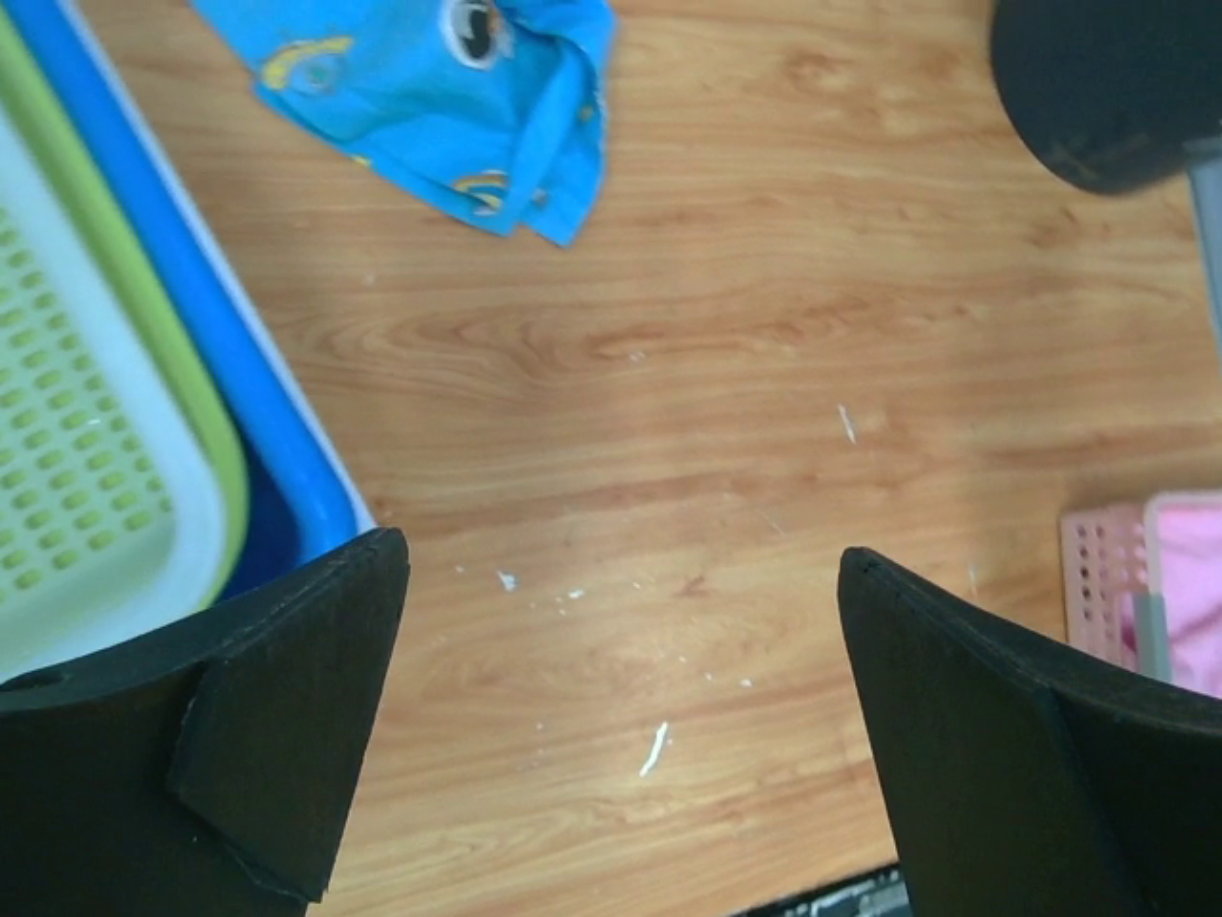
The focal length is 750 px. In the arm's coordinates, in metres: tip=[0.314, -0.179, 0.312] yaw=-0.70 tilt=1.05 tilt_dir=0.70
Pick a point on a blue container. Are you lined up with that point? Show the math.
Blue container: pixel (302, 514)
Where the gripper would land if it went straight down: (474, 571)
Offset right in the picture ≈ -0.075 m
Offset up in the picture ≈ 0.015 m
Picture right, in the arm's axes = (cos(yaw), sin(yaw)) = (cos(-0.70), sin(-0.70)) = (0.765, -0.644)
Picture up, in the arm's axes = (-sin(yaw), cos(yaw)) = (0.644, 0.765)
Move = offset right × picture right + offset up × picture up = -0.075 × (0.765, -0.644) + 0.015 × (0.644, 0.765) = (-0.048, 0.060) m
New position = tip + move = (0.314, -0.179) + (-0.048, 0.060) = (0.266, -0.119) m
Length of the move = √((-0.048)² + 0.060²) = 0.077 m
Lined up (within 0.02 m)? 0.077 ≥ 0.02, so no
